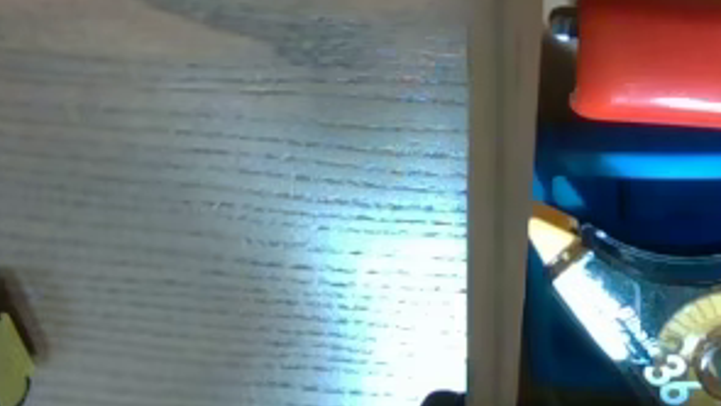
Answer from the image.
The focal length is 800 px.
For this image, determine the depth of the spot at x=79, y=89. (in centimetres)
17.0 centimetres

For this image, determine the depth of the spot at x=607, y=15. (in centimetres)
11.9 centimetres

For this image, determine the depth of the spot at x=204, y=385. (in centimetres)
19.7 centimetres

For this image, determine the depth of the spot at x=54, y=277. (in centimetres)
19.0 centimetres

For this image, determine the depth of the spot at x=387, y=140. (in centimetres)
16.5 centimetres

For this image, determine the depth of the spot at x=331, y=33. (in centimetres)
15.7 centimetres

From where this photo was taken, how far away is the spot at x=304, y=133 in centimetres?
16.7 centimetres

